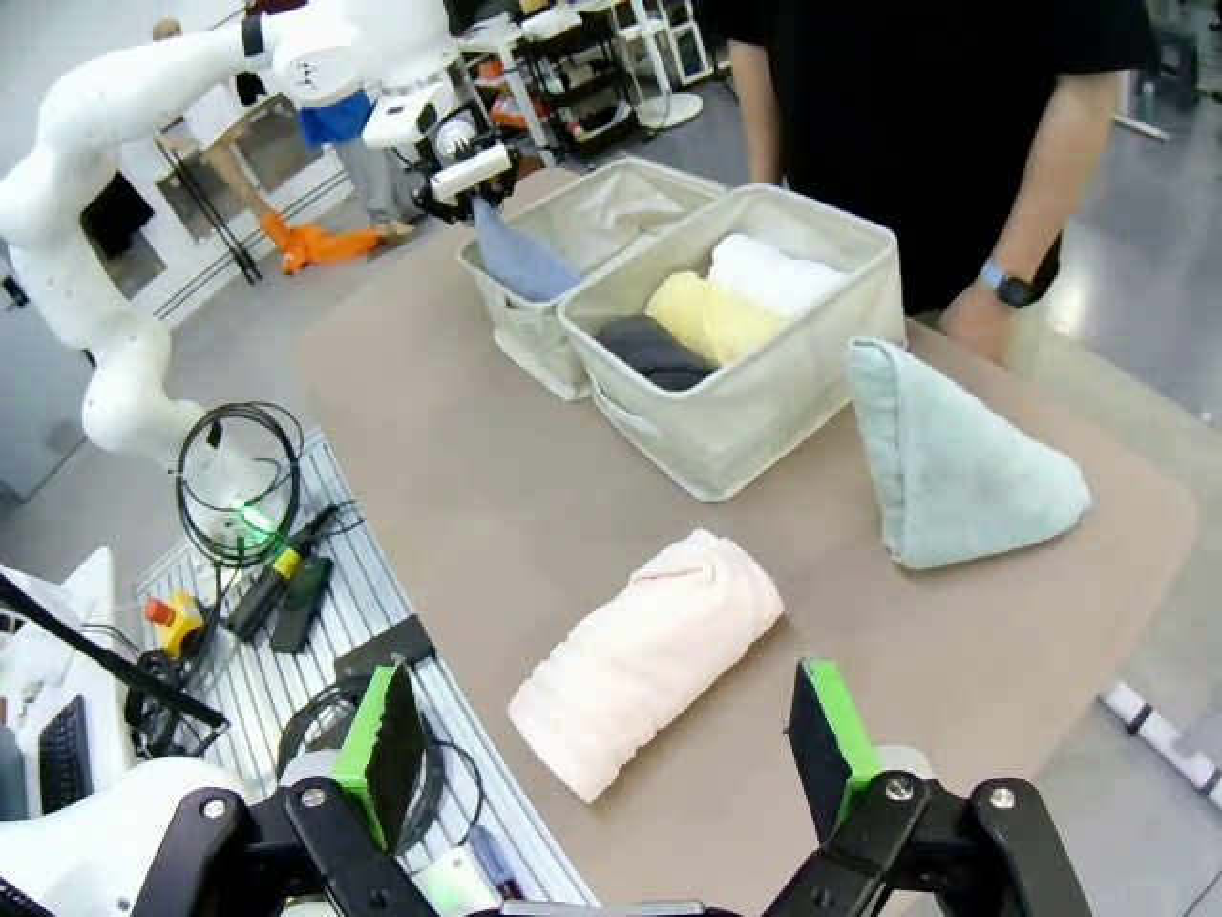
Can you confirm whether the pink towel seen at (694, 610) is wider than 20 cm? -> no
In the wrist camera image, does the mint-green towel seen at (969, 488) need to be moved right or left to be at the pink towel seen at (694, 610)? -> left
